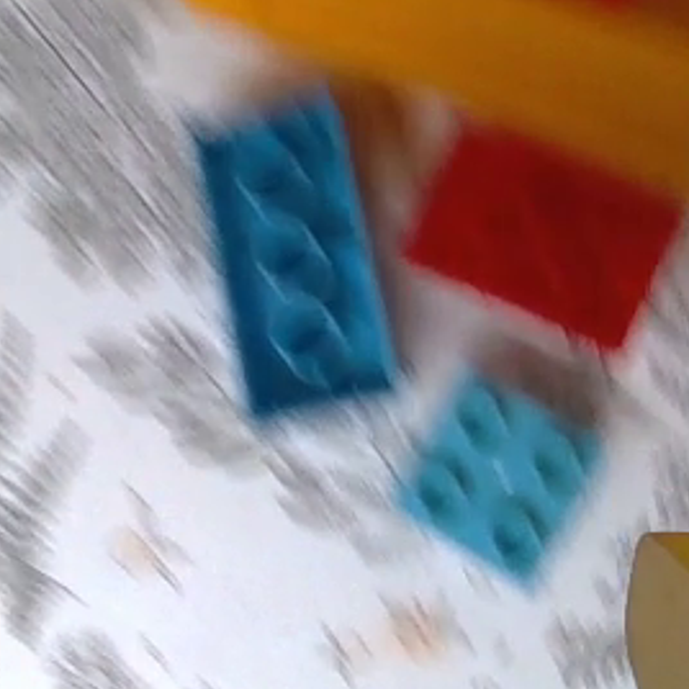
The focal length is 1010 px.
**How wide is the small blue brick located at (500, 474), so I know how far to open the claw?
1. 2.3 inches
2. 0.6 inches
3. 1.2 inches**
3

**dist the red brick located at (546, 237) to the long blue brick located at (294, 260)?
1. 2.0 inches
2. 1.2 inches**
1

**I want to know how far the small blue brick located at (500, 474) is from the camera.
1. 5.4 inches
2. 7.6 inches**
2

